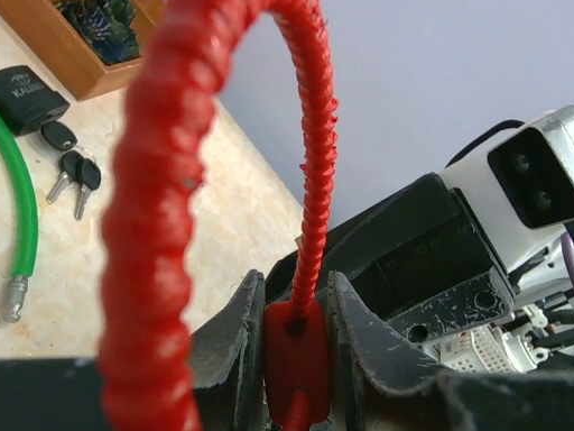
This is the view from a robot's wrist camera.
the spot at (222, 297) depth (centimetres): 47.5
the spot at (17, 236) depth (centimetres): 32.3
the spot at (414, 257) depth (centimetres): 20.5
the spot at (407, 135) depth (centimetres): 74.5
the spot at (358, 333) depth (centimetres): 9.0
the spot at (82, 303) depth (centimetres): 33.7
